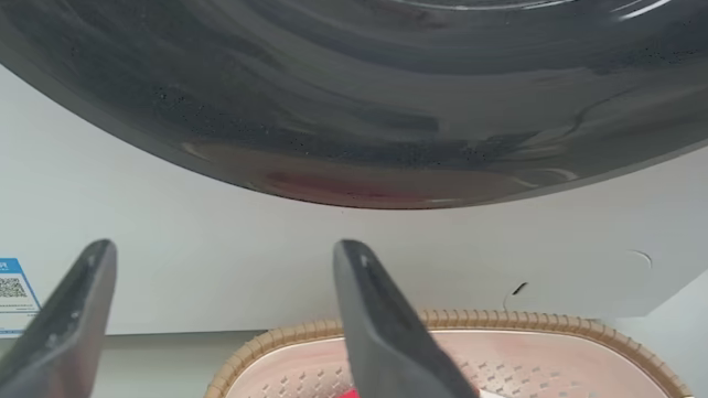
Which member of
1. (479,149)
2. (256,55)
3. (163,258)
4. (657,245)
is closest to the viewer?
(256,55)

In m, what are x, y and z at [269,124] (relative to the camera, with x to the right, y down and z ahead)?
(-0.037, -0.033, 0.240)

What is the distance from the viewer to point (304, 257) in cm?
36.2

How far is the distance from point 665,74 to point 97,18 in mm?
243

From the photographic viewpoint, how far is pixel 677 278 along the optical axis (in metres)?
0.471

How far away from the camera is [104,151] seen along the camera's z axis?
26.2 cm

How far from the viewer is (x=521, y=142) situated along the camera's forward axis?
275mm

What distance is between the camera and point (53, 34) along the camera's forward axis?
0.625 ft

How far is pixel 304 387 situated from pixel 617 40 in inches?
9.71

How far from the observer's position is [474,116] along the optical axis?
0.861 ft

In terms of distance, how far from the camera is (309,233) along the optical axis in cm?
34.1

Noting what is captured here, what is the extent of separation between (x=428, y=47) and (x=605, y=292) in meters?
0.312

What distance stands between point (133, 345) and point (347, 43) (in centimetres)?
34.3

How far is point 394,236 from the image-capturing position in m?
0.359

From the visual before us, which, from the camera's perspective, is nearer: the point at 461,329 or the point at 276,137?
the point at 276,137

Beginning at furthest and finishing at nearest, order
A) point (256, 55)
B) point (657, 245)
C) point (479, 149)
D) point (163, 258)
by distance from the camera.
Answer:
point (657, 245), point (163, 258), point (479, 149), point (256, 55)

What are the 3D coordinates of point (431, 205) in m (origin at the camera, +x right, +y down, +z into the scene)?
(0.038, 0.004, 0.291)

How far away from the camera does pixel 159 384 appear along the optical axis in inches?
16.75

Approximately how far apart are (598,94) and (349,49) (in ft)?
0.380

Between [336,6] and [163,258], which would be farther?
[163,258]

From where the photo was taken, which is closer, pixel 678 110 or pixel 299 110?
pixel 299 110

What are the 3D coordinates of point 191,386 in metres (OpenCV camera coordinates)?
(-0.135, 0.159, 0.430)

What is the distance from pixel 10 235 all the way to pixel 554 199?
1.089ft
